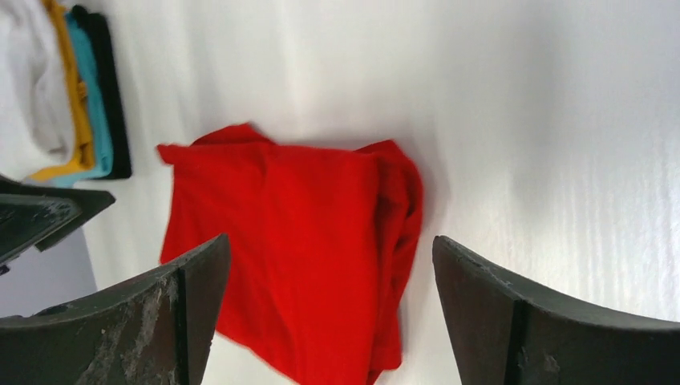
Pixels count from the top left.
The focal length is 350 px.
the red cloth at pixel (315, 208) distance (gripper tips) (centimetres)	11
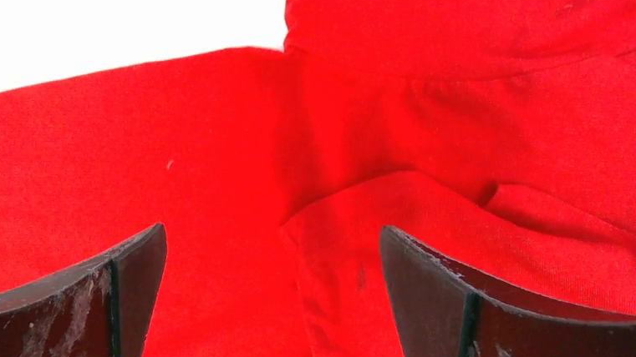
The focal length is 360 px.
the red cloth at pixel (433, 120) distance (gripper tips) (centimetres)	10
